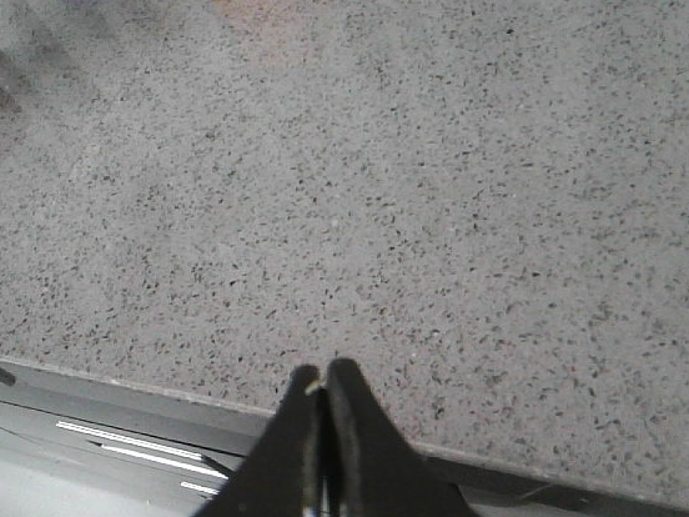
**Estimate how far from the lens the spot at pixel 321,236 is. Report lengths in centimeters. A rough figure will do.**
28 centimeters

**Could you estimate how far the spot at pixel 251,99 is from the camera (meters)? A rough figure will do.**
0.35 meters

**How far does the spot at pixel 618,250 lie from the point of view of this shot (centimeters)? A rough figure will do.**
24 centimeters

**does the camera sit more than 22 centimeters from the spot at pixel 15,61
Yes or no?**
yes

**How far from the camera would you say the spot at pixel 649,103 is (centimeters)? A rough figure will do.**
27 centimeters

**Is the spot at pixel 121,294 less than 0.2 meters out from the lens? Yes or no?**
no

